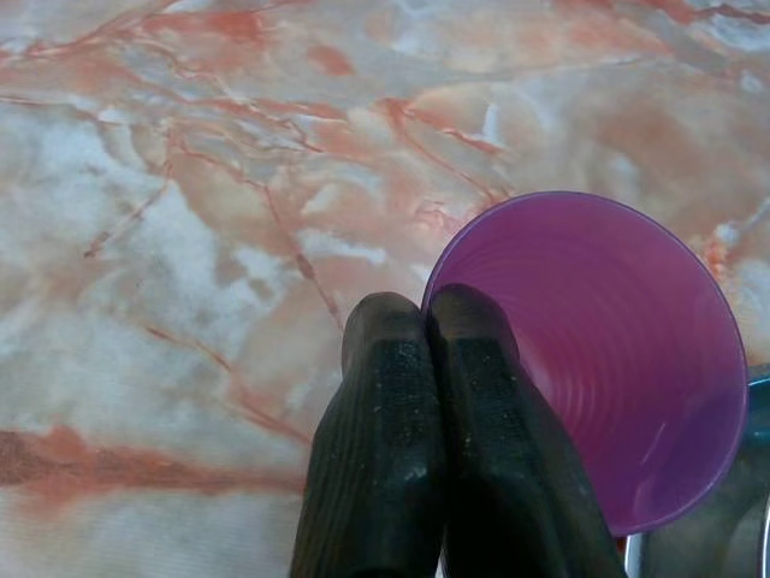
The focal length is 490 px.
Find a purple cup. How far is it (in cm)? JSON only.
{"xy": [623, 325], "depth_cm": 13.7}
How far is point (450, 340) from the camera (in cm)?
7.7
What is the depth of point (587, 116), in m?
0.277
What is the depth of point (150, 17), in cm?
25.4
